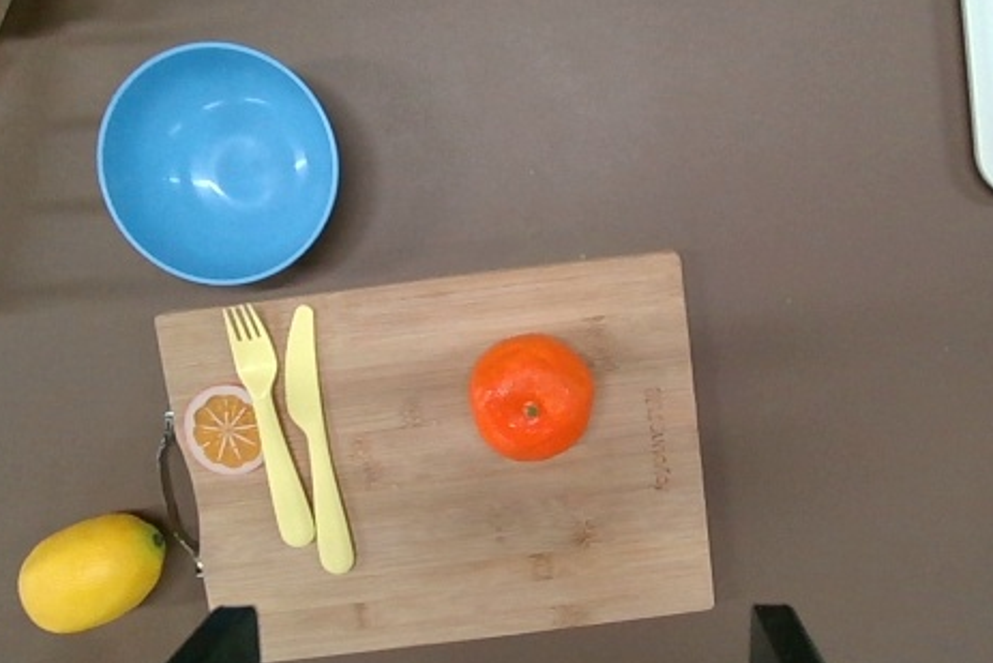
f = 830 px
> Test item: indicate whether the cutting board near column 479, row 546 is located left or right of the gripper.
left
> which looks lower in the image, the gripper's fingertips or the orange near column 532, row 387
the gripper's fingertips
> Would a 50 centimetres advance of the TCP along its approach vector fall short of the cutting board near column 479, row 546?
no
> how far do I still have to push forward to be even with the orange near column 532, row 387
30.3 centimetres
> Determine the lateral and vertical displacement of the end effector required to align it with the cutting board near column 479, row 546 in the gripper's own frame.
left 4.3 centimetres, down 12.3 centimetres
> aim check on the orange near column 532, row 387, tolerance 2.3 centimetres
yes
